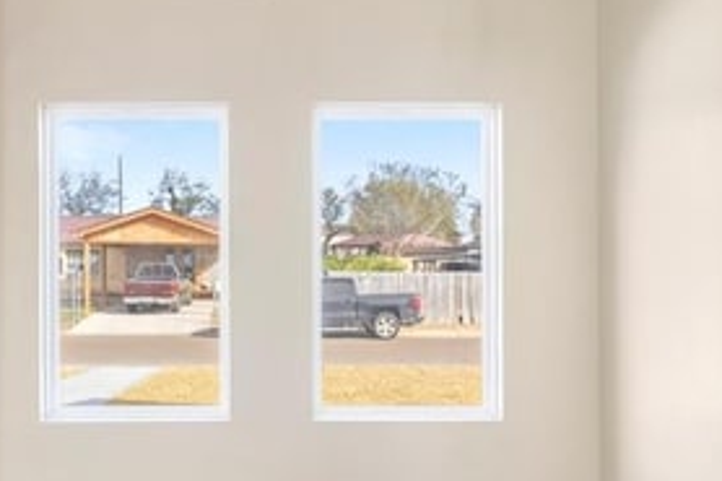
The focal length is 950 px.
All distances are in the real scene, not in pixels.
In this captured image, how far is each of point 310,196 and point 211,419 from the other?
3.79 feet

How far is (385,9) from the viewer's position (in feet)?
15.0

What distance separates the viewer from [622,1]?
436 cm

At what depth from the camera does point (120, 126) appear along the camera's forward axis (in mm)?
4529

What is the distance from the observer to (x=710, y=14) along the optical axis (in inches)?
140

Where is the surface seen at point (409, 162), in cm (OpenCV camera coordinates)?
(22, -37, 469)

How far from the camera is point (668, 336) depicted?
3.83 meters

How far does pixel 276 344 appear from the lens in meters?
4.45

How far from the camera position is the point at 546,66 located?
15.2 ft

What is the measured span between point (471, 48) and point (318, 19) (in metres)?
0.73

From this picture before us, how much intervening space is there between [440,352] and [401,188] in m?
0.81

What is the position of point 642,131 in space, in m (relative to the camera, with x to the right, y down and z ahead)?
(1.14, -0.44, 4.11)

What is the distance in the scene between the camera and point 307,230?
450 cm

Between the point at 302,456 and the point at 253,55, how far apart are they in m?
1.89

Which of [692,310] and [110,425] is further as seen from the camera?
[110,425]

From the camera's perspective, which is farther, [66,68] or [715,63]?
[66,68]

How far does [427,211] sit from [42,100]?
6.25 feet

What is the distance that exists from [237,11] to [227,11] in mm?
49

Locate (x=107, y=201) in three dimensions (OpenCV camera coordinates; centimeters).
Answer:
(-123, -19, 452)

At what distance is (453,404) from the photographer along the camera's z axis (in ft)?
15.2

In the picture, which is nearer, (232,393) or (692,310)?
(692,310)
